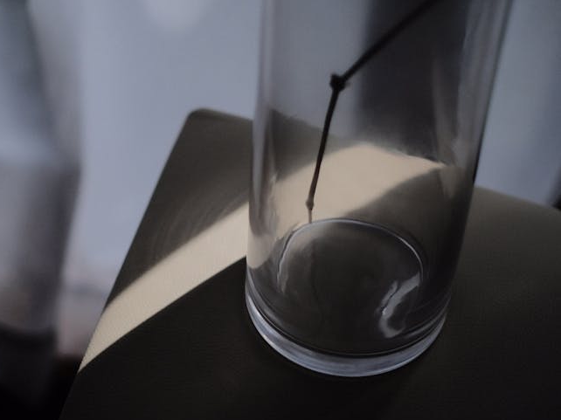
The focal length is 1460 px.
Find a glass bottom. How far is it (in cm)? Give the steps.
Pixel: (344, 298)
Edges: (245, 285), (444, 313)
Span in the image = √((444 - 245)² + (313 - 285)²) = 201 px
Real span ≈ 9.5 cm
Depth = focal length · real span / span in the image = 1460 · 9.5 / 201 = 69.0 cm
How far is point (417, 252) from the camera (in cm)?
70.7
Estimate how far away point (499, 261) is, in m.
0.749
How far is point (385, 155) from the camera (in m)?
0.705
